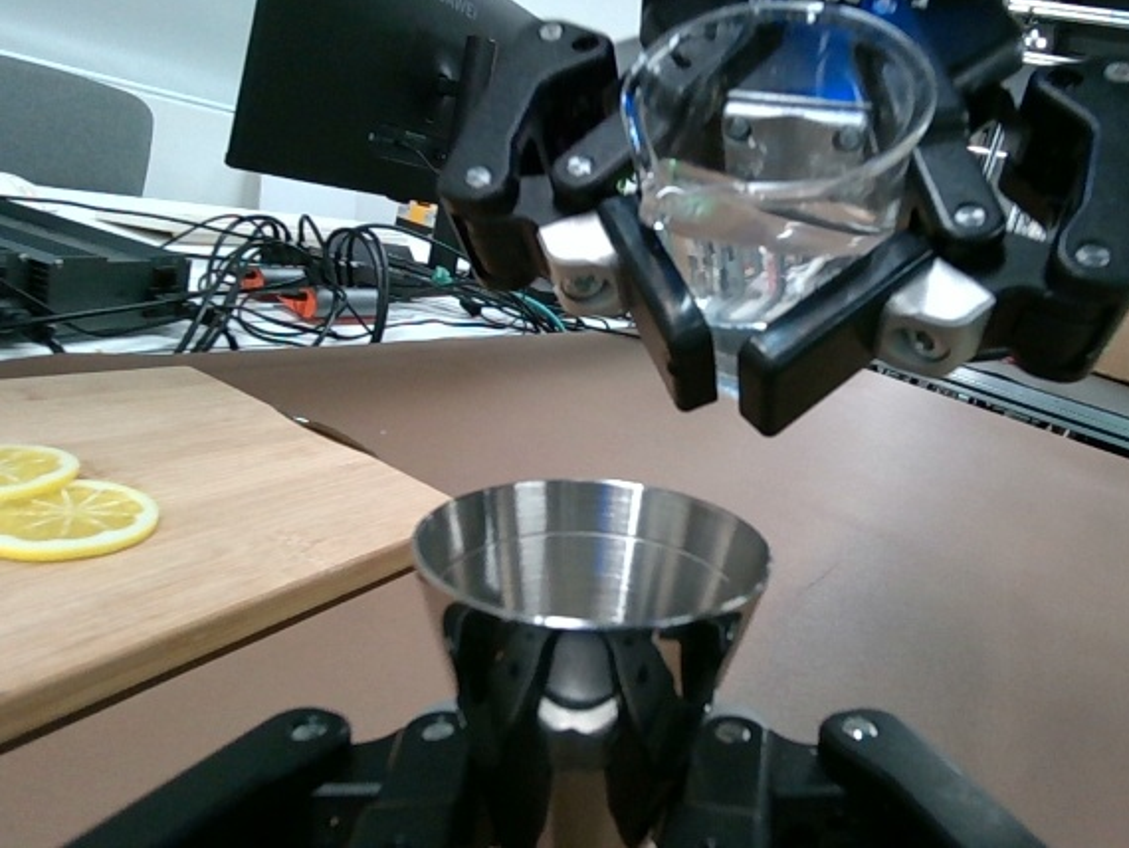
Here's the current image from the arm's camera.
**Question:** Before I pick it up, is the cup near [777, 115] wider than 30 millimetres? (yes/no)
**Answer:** yes

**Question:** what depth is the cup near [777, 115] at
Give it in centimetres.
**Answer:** 17 centimetres

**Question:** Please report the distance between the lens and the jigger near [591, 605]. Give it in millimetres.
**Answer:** 118 millimetres

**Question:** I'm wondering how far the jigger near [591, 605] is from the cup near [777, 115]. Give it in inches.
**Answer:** 4 inches

